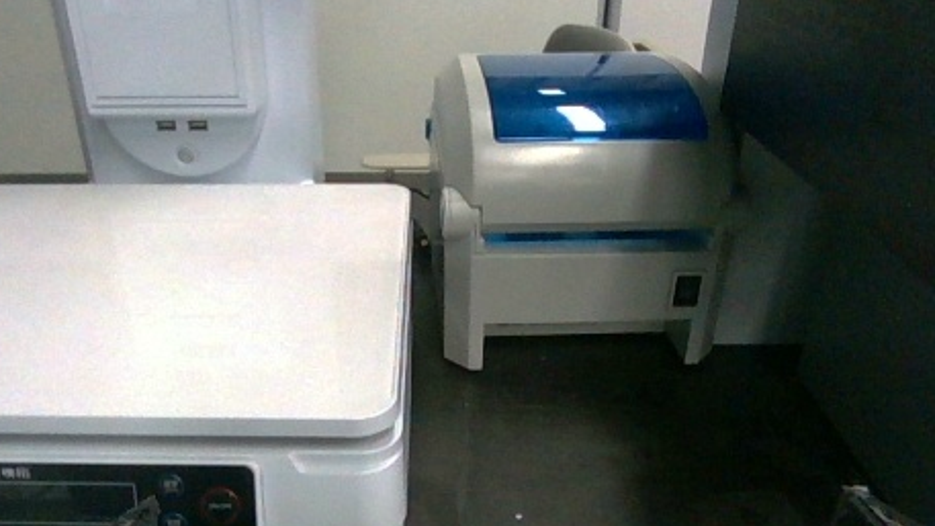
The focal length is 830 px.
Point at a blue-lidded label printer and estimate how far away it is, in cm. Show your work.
Position in the image: (590, 203)
Edges: (436, 214), (729, 203)
Size in the image = √((729 − 436)² + (214 − 203)²) = 293 px
True size ≈ 17.1 cm
Distance from the camera = focal length × true size / size in the image = 830 × 17.1 / 293 = 48.4 cm
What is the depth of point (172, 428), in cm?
34.2
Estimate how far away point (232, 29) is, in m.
0.567
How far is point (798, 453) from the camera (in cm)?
45.9
